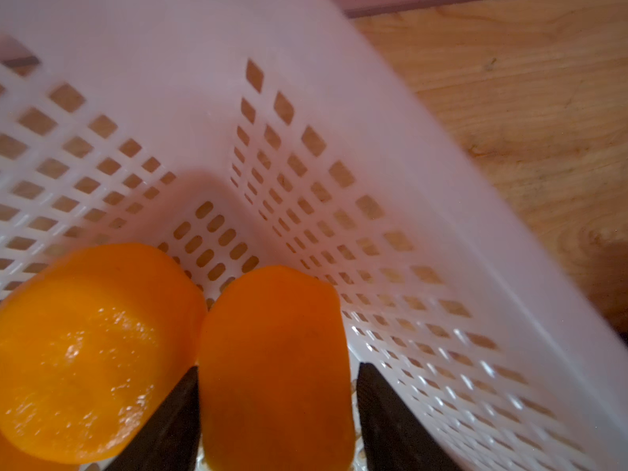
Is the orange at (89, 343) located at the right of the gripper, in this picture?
no
